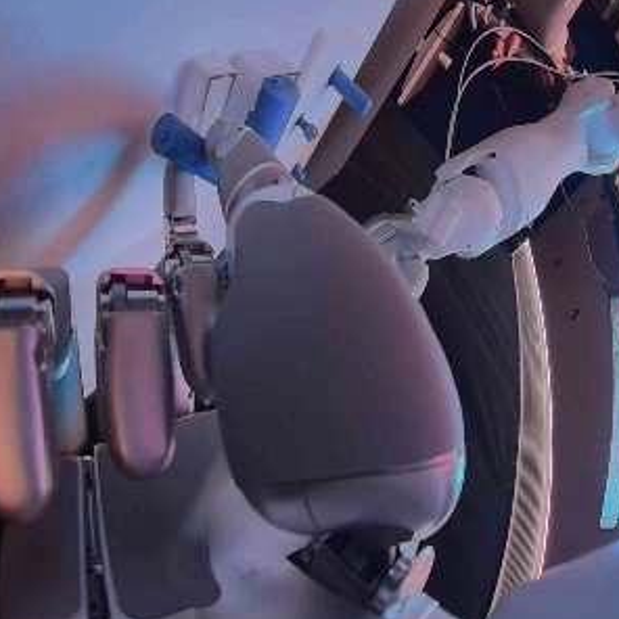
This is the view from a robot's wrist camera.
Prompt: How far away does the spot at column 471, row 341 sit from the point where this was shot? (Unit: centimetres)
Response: 162.5 cm

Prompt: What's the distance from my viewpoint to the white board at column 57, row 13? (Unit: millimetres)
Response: 37 mm

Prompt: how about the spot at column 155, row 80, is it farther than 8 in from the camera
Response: No

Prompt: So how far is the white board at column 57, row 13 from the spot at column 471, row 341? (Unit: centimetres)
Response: 192.2 cm

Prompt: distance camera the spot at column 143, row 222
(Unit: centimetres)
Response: 14.8 cm

